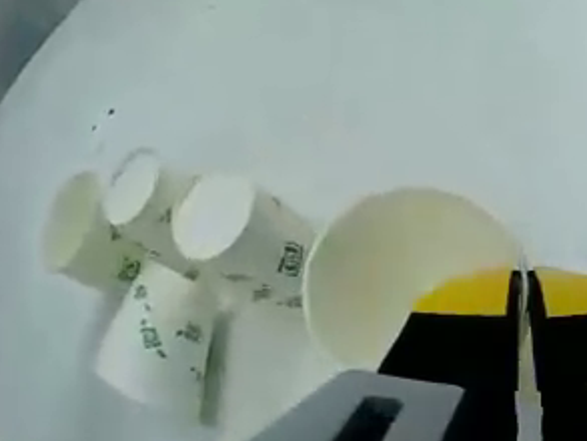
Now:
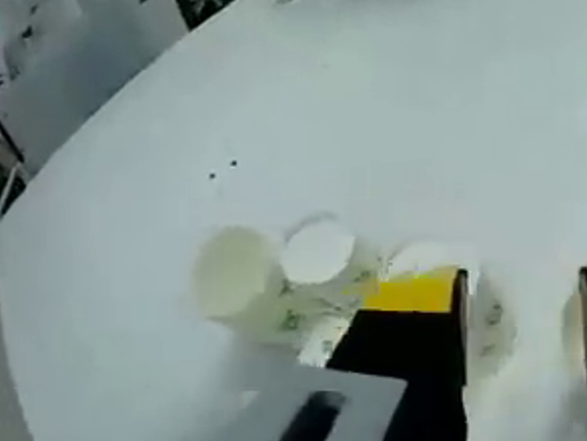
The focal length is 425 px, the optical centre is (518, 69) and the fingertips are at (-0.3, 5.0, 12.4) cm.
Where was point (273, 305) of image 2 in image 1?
[107, 251]
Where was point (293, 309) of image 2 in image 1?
[130, 256]
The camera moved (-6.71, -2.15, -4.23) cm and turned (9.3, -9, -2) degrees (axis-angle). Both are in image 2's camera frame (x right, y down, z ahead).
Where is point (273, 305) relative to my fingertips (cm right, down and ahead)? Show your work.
Match in image 1: (107, 251)
Lens distortion: too large to triangulate
Depth by eye ≈ 19.8 cm
Right of the camera ≈ -15.0 cm
Down from the camera ≈ 14.5 cm
Offset = (right, down, depth) - fingertips = (-15.0, 14.5, 19.8) - (-0.3, 5.0, 12.4) = (-14.7, 9.5, 7.4) cm
If I closed now, would that point be between the fingertips? no
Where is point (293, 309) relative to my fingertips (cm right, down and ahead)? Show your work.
Match in image 1: (130, 256)
Lens distortion: too large to triangulate
Depth by eye ≈ 21.7 cm
Right of the camera ≈ -14.8 cm
Down from the camera ≈ 15.8 cm
Offset = (right, down, depth) - fingertips = (-14.8, 15.8, 21.7) - (-0.3, 5.0, 12.4) = (-14.5, 10.8, 9.3) cm
If I closed now, would that point be between the fingertips? no
